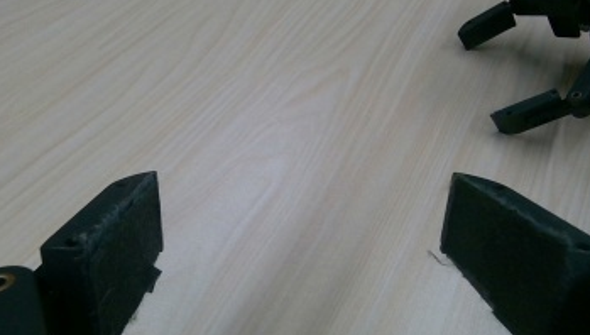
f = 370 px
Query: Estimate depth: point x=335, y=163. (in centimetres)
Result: 25.5 cm
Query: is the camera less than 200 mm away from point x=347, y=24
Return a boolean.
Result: False
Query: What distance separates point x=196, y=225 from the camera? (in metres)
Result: 0.220 m
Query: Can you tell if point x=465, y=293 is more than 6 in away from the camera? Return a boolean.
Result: True
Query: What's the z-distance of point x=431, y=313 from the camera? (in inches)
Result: 8.1 in
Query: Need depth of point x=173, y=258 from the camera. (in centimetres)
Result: 20.7 cm
